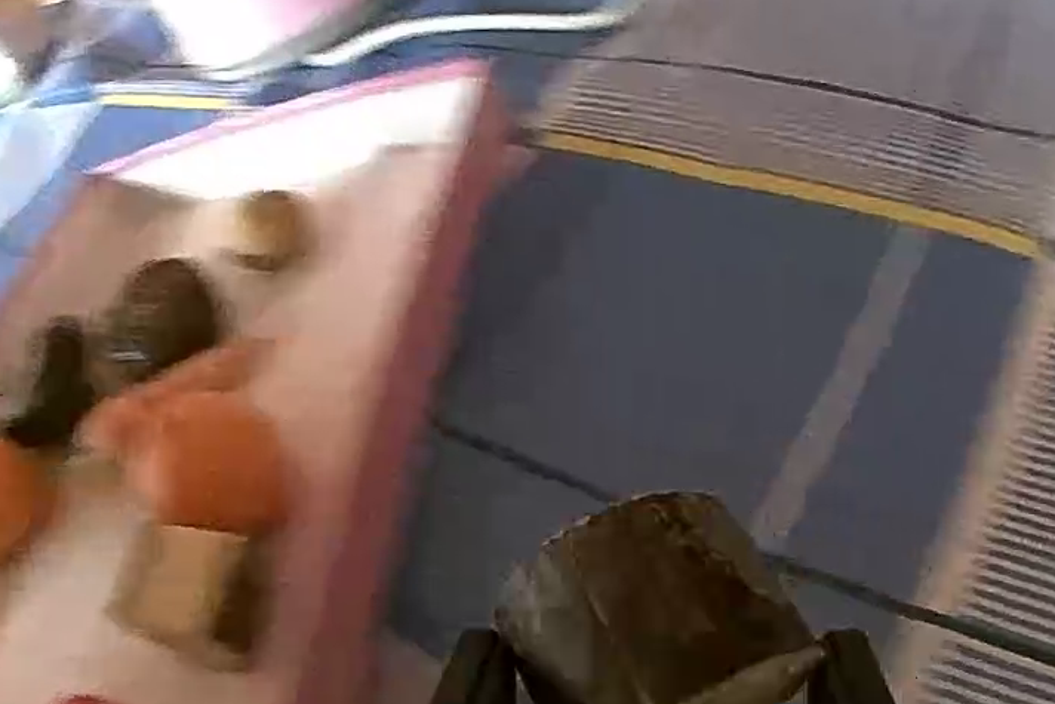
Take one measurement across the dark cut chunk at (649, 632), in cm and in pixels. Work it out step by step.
Physical span ≈ 3.3 cm
Endpoints: (534, 699), (768, 564)
Span in pixels = sqrt((768 - 534)^2 + (699 - 564)^2) = 270 px
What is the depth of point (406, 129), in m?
0.295
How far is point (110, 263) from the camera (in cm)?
31.9
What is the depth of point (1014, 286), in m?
0.221
